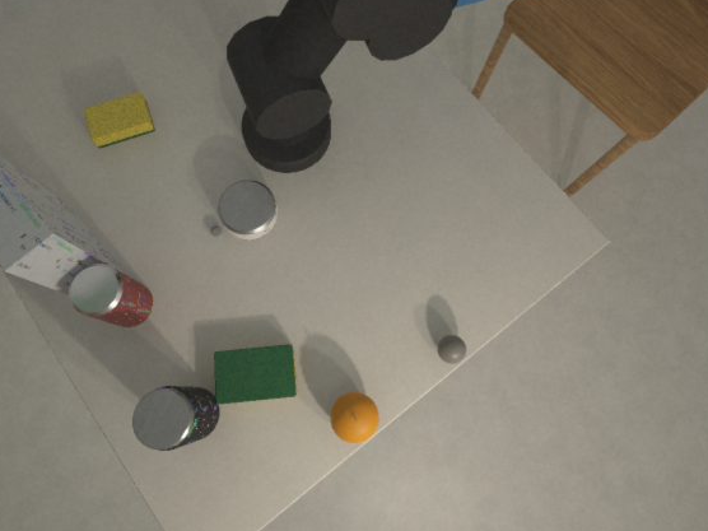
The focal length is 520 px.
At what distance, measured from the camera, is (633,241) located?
155.3cm

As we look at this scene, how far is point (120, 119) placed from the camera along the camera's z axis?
0.79 meters

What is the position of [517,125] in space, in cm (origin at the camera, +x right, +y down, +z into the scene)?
(50.7, -43.5, 162.8)

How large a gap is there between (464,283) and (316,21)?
416mm

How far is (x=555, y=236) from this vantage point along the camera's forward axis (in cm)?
79.9

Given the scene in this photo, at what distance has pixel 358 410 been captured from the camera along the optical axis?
67.0 centimetres

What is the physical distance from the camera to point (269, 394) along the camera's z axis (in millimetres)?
702

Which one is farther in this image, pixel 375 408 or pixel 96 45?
pixel 96 45

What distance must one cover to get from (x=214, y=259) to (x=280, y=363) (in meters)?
0.19

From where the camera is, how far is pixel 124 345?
734 millimetres

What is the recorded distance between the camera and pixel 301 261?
0.77 meters

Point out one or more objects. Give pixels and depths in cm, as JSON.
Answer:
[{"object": "sponge", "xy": [255, 373], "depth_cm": 70.7}, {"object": "jar", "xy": [175, 417], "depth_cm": 57.7}, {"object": "ball", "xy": [451, 349], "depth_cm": 71.3}]

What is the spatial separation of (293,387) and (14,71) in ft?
2.25

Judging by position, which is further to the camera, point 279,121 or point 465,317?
point 465,317

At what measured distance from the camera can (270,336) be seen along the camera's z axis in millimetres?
745

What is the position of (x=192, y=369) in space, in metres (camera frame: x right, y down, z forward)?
(-0.227, 0.147, 0.730)

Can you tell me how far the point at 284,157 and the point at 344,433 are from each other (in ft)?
1.31
